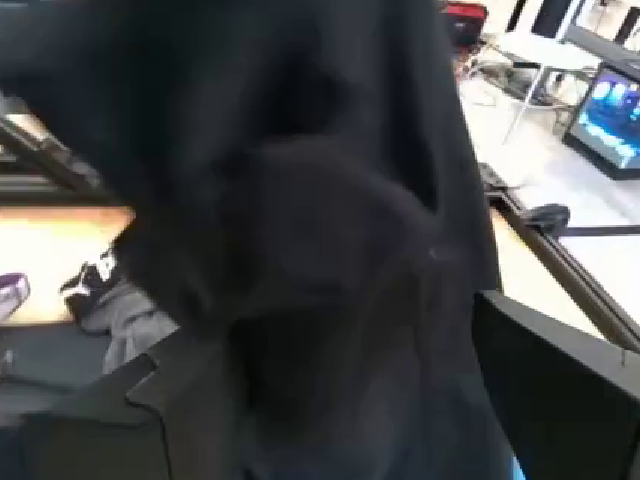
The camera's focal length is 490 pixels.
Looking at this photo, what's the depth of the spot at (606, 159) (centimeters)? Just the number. 283.1
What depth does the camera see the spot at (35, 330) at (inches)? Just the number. 14.1
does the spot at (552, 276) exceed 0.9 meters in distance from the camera nope
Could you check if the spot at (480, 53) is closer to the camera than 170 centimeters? nope
